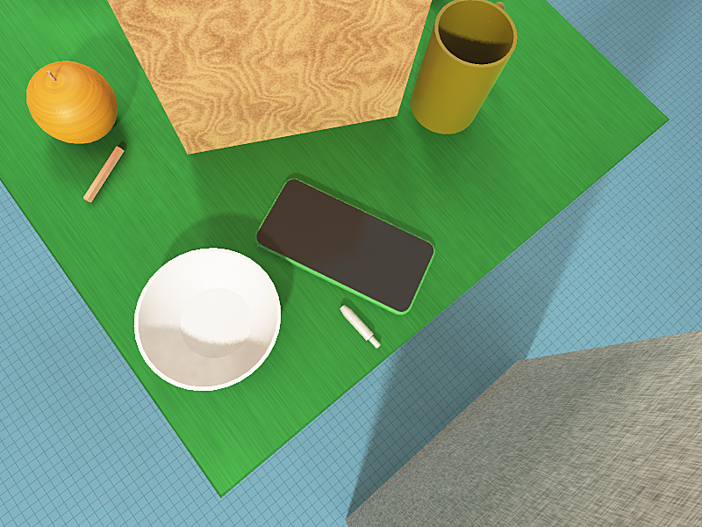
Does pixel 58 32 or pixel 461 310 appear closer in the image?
pixel 58 32

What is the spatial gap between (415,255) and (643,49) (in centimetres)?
165.3

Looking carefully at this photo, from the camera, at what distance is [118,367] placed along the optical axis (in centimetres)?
118.9

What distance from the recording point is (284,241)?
42.6cm

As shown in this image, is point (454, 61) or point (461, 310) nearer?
point (454, 61)

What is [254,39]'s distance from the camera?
333 mm

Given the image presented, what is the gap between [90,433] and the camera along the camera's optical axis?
3.752 feet

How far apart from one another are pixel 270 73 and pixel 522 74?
0.288 metres

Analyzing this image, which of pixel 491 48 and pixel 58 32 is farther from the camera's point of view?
pixel 58 32

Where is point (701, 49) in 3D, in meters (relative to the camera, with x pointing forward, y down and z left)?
(1.614, -0.734, -1.204)

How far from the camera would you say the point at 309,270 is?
0.422 metres

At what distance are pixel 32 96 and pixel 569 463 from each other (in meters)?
0.716

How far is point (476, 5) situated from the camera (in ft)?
1.326

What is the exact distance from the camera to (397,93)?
44.2 cm

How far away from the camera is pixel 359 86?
41.6cm

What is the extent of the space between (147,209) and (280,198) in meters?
0.122

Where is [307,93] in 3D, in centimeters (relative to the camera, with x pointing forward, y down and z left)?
(40.7, -14.7, 3.8)
